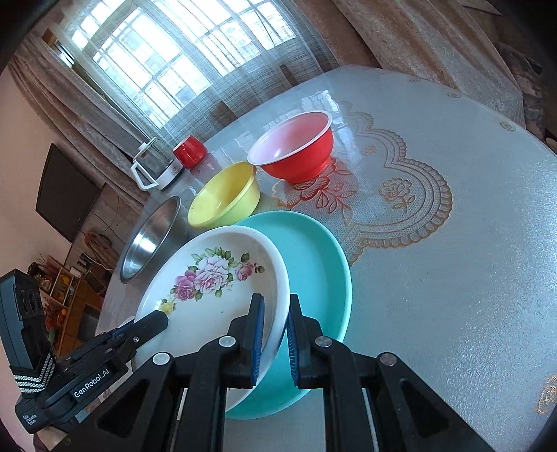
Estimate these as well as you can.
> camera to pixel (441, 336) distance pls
9.2 centimeters
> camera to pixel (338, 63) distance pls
65.3 centimeters
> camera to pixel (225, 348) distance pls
7.2 centimeters
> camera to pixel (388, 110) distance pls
25.1 centimeters
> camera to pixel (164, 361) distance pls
6.3 centimeters
